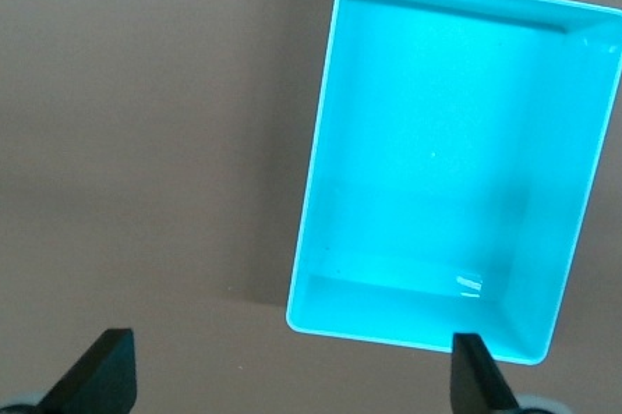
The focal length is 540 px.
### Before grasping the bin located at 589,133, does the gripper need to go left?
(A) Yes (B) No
B

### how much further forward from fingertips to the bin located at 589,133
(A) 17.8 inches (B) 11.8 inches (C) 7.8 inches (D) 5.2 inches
B

